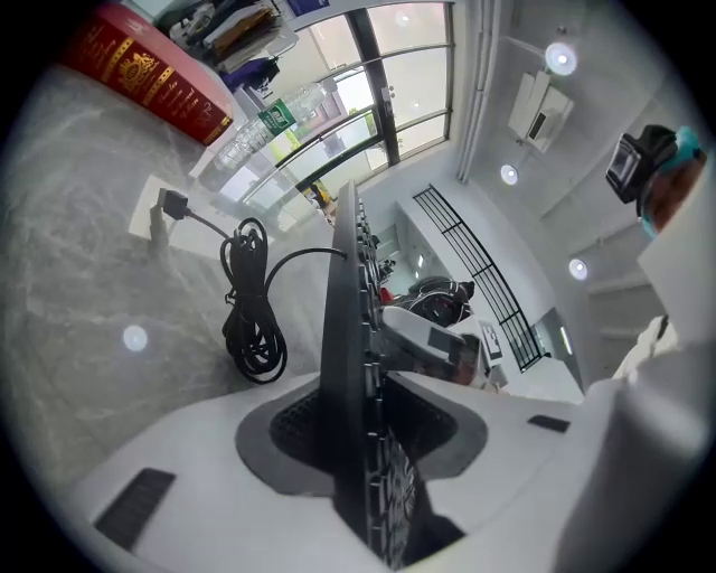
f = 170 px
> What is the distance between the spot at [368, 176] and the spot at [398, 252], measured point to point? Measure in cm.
Approximately 314.1 centimetres
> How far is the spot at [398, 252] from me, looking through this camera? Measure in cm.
Approximately 637.6 centimetres
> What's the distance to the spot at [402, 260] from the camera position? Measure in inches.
Approximately 248.2 inches
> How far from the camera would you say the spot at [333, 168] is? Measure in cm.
Approximately 323.9 centimetres
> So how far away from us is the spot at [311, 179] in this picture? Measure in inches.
Approximately 125.9 inches
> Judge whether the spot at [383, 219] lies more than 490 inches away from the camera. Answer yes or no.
No
